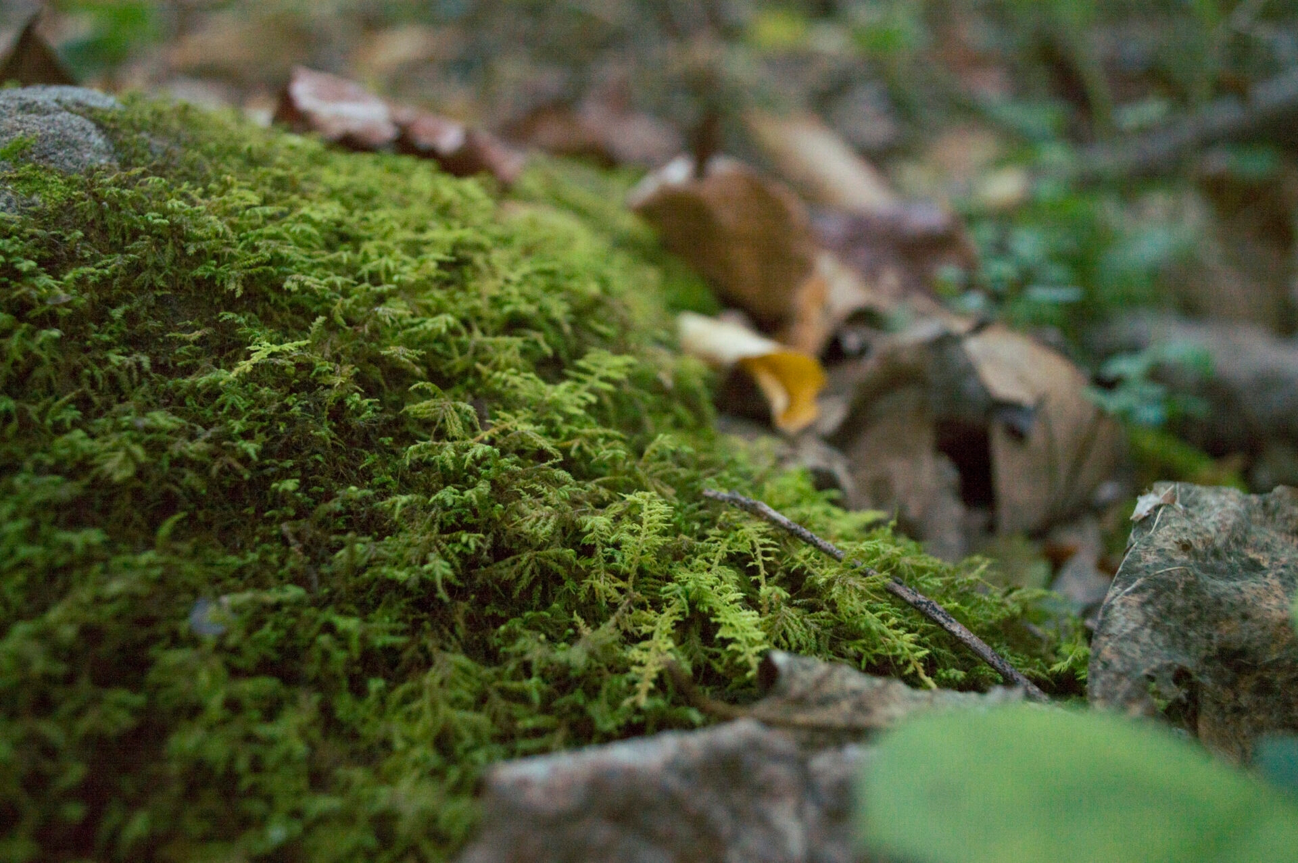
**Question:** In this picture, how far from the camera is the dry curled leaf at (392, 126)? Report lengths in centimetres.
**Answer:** Maybe 19 cm.

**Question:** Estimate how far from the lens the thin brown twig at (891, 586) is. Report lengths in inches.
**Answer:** Close to 5 in.

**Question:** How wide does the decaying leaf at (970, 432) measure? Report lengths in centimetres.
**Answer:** 5 cm or so.

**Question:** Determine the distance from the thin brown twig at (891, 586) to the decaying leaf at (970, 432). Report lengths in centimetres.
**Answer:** Estimated: 8 cm.

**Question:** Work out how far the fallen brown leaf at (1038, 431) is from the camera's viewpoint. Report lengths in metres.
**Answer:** That's 0.20 m.

